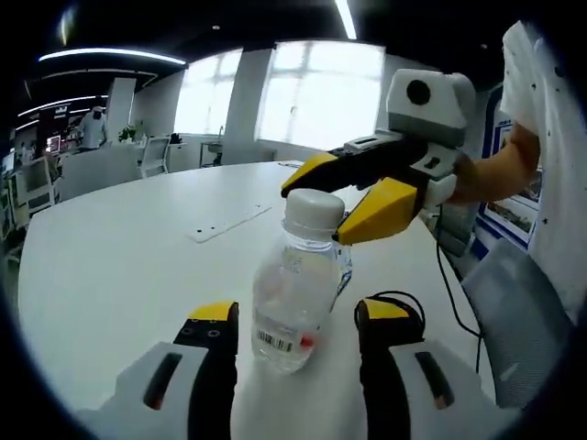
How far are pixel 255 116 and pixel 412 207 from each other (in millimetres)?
3091

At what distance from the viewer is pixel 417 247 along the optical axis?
1.639 feet

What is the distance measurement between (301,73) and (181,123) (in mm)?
2823

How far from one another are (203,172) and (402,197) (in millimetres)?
984

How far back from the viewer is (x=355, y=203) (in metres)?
0.81

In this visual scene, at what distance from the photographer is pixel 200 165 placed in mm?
2862

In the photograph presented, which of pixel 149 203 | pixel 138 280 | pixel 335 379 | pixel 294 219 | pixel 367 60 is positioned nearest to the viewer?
pixel 294 219

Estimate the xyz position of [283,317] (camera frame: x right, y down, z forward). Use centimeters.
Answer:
(-0.9, 6.1, 10.7)

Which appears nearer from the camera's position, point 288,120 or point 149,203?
point 149,203

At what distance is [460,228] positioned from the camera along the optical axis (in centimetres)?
165.5

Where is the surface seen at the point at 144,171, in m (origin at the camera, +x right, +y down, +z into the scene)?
(-1.787, -0.531, 1.656)

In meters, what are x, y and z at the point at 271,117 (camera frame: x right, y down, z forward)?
(-0.414, -1.531, 2.658)

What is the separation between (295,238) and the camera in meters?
0.10

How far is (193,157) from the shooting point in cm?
303.9

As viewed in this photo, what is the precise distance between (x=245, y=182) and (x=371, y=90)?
2.31 m

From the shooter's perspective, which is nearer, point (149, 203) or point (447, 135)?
point (447, 135)

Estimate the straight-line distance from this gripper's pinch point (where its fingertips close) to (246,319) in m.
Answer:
0.13

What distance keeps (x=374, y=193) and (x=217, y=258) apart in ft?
0.94

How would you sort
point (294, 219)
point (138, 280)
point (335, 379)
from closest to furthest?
point (294, 219), point (335, 379), point (138, 280)

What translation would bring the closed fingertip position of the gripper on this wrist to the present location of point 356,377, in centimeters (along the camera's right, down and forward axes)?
(6.5, 12.2, 2.4)

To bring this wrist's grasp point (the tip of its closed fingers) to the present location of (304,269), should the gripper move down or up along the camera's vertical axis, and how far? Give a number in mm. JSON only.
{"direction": "up", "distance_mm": 23}

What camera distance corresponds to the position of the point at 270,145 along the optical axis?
276.3 cm

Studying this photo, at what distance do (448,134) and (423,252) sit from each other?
1.519 ft

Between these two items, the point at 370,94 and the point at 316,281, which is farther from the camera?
the point at 370,94

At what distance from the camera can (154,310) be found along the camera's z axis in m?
0.17

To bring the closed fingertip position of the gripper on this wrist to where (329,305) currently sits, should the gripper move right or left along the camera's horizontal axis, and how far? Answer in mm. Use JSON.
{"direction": "right", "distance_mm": 22}

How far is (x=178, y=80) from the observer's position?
3.01m
